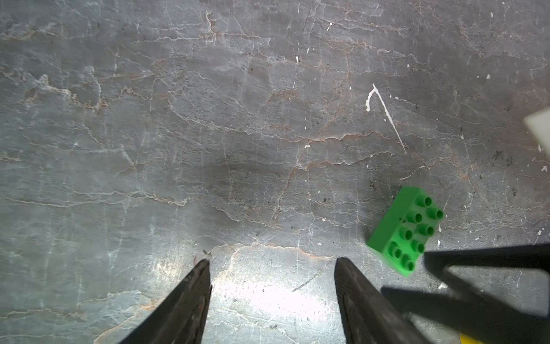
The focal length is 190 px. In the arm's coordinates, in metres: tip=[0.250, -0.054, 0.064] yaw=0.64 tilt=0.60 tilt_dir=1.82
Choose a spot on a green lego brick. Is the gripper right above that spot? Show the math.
Green lego brick: at (404, 232)
Where the gripper would land: (257, 240)
Gap right in the image ≈ 0.118 m
Gap up in the image ≈ 0.002 m
Image right, in the arm's axes = (cos(yaw), sin(yaw)) = (cos(0.64), sin(0.64)) = (0.802, 0.597)
Image up, in the arm's axes = (-sin(yaw), cos(yaw)) = (-0.597, 0.802)
Move = gap right · image right + gap up · image up = 0.118 · (0.802, 0.597) + 0.002 · (-0.597, 0.802) = (0.093, 0.072) m
Goal = tip + move = (0.250, -0.054) + (0.093, 0.072) = (0.343, 0.018) m
Length of the move = √(0.093² + 0.072²) = 0.118 m
Lined up (within 0.02 m)? 0.118 ≥ 0.02, so no
